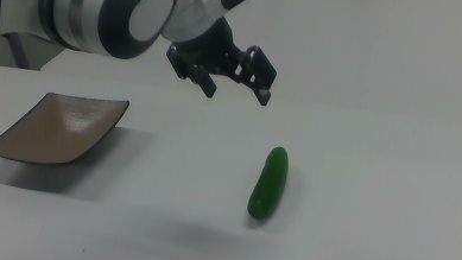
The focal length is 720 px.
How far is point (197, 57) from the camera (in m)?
0.913
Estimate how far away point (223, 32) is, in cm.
90.8
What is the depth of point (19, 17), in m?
0.798
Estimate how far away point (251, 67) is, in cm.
92.3
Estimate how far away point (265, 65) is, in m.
0.938
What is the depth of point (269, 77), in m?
0.950
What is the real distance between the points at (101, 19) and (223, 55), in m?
0.225
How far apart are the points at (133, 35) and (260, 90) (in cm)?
26.1
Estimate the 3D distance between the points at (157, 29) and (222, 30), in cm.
14.1
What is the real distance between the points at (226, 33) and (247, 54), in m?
0.038
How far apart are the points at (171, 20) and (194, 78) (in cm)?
17.3
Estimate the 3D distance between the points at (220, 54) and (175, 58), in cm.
9.5
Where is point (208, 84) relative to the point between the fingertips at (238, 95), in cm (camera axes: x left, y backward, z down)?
4.2, -1.1, -1.6
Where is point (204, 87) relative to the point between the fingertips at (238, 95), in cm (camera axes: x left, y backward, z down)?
4.7, -0.5, -1.2
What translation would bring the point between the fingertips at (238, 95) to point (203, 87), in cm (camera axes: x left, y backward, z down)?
4.9, -0.2, -1.2
